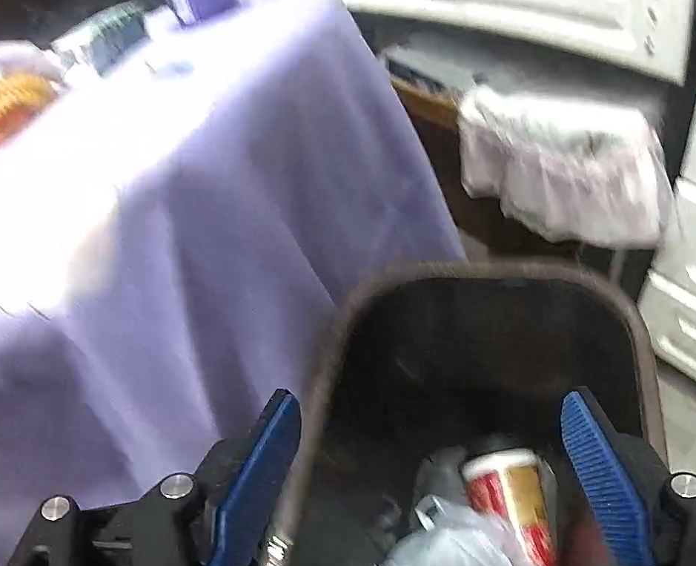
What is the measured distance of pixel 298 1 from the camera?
33.5cm

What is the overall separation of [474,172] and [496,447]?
497mm

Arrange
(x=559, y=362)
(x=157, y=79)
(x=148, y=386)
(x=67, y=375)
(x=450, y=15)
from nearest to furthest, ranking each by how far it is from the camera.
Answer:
(x=67, y=375) < (x=148, y=386) < (x=157, y=79) < (x=559, y=362) < (x=450, y=15)

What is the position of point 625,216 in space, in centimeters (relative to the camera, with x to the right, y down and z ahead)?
(38.0, -9.3, 54.2)

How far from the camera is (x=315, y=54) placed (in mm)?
254

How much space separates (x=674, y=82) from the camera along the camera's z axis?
40.7 cm

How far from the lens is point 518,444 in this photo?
0.433 meters

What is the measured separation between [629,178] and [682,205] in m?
0.086

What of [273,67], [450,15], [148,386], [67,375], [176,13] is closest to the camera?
[67,375]

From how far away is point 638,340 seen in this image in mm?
238

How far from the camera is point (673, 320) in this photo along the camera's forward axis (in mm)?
597

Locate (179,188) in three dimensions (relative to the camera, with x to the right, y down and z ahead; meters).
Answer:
(-0.074, -0.039, 0.184)

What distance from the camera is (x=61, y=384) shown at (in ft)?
0.507

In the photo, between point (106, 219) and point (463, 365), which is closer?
point (106, 219)

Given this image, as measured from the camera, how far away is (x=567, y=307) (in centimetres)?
29.5

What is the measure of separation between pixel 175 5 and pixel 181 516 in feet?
1.478

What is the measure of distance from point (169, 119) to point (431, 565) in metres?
0.384

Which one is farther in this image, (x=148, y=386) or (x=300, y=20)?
(x=300, y=20)

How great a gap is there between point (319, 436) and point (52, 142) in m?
0.264

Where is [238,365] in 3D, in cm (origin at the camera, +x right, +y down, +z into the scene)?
(-5.7, 4.1, 22.5)

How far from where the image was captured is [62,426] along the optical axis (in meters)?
0.162

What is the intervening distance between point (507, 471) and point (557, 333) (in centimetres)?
18.8

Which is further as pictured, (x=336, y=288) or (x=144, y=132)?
(x=336, y=288)
